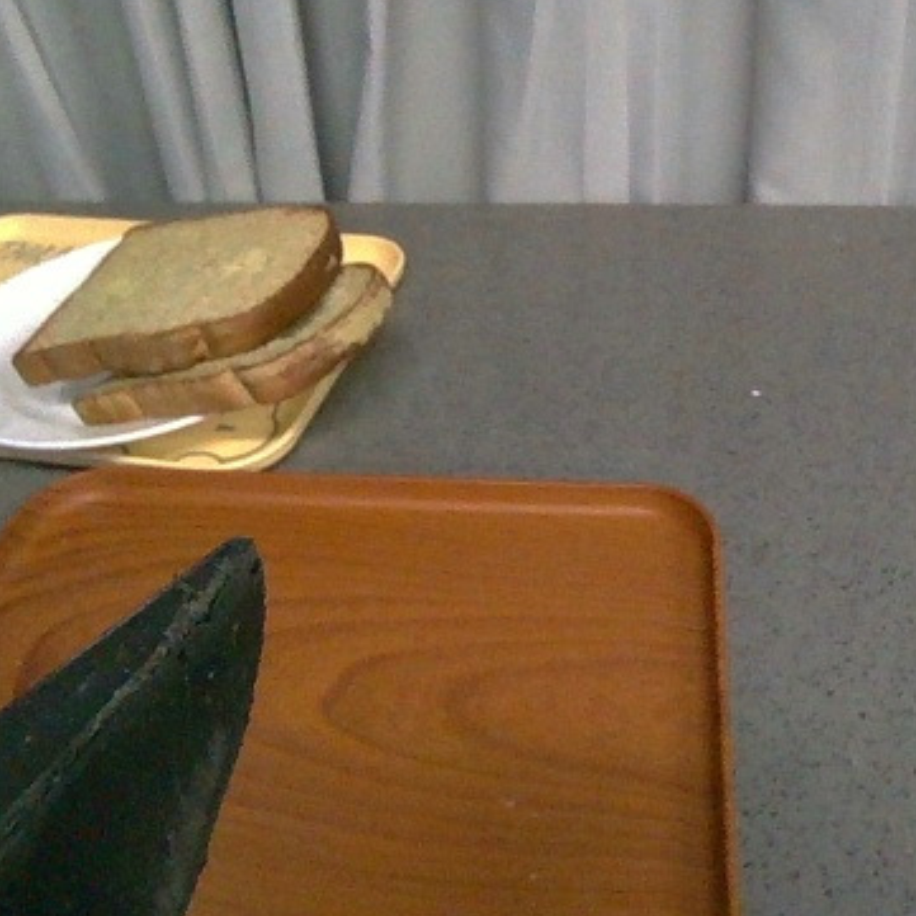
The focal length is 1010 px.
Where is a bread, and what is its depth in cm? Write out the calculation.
Position in the image: (189, 293)
Endpoints: (54, 313), (333, 272)
Apparent size = √((333 - 54)² + (313 - 272)²) = 282 px
Actual size ≈ 13.0 cm
Distance from the camera = focal length × actual size / apparent size = 1010 × 13.0 / 282 = 46.6 cm
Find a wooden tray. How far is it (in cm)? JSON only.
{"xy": [488, 737], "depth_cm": 35.1}
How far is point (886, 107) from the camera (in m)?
0.633
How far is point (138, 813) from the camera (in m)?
0.077
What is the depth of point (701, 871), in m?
0.311
